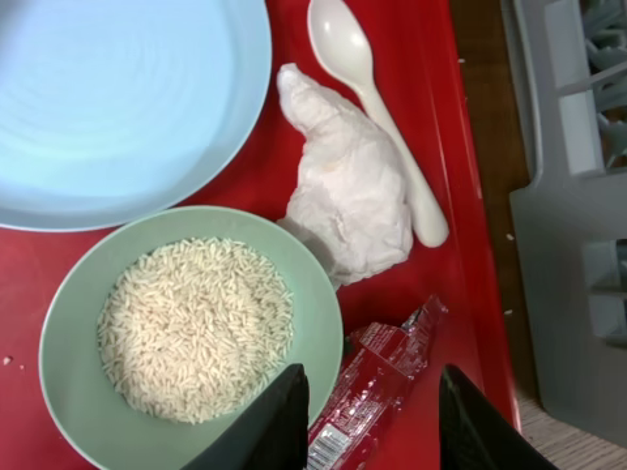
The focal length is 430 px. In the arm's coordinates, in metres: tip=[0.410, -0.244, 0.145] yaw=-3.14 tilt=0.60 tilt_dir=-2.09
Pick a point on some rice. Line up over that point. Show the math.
Rice: pixel (195, 324)
Where the gripper would land: (288, 311)
Error right in the image ~ -0.046 m
Error up in the image ~ -0.004 m
Image right, in the arm's axes = (cos(yaw), sin(yaw)) = (cos(-3.14), sin(-3.14)) = (-1.000, -0.002)
Image up, in the arm's axes = (-sin(yaw), cos(yaw)) = (0.002, -1.000)
Move = error right * image right + error up * image up = -0.046 * (-1.000, -0.002) + (-0.004) * (0.002, -1.000) = (0.046, 0.004) m
Target = tip + move = (0.410, -0.244) + (0.046, 0.004) = (0.456, -0.240) m
Distance to move = sqrt(0.046**2 + 0.004**2) = 0.046 m
Lined up before moving (within 0.02 m)? 0.046 >= 0.02, so no
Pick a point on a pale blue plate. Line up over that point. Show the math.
Pale blue plate: pixel (112, 86)
Where the gripper would land: (288, 311)
Error right in the image ~ -0.090 m
Error up in the image ~ 0.113 m
Image right, in the arm's axes = (cos(yaw), sin(yaw)) = (cos(-3.14), sin(-3.14)) = (-1.000, -0.002)
Image up, in the arm's axes = (-sin(yaw), cos(yaw)) = (0.002, -1.000)
Move = error right * image right + error up * image up = -0.090 * (-1.000, -0.002) + 0.113 * (0.002, -1.000) = (0.090, -0.113) m
Target = tip + move = (0.410, -0.244) + (0.090, -0.113) = (0.500, -0.357) m
Distance to move = sqrt(0.090**2 + (-0.113)**2) = 0.144 m
Lined up before moving (within 0.02 m)? 0.144 >= 0.02, so no
